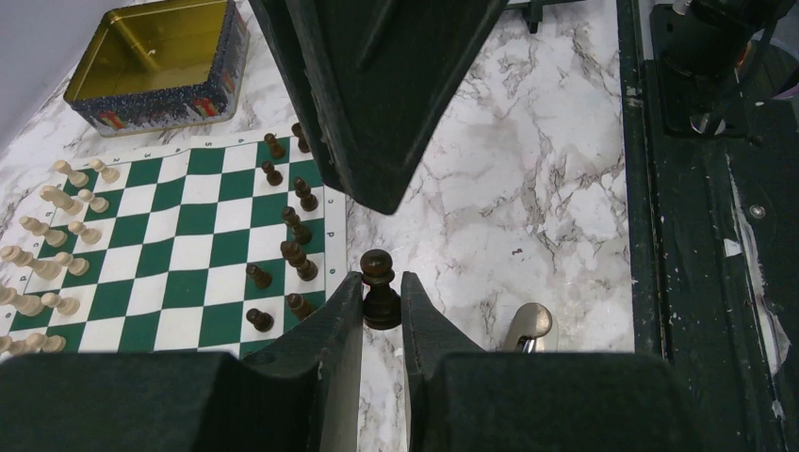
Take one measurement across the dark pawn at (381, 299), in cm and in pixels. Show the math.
Real size ~ 2.9 cm
Endpoints: (378, 249), (383, 330)
Size in pixels = sqrt((383 - 378)**2 + (330 - 249)**2) = 81 px
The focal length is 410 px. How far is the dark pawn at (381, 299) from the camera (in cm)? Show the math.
Depth = focal length * real size / size in pixels = 410 * 2.9 / 81 = 14.7 cm
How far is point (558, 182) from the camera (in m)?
0.384
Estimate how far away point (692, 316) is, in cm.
31.2
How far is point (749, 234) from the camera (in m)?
0.334
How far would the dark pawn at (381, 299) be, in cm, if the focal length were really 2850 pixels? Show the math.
Depth = focal length * real size / size in pixels = 2850 * 2.9 / 81 = 102.0 cm
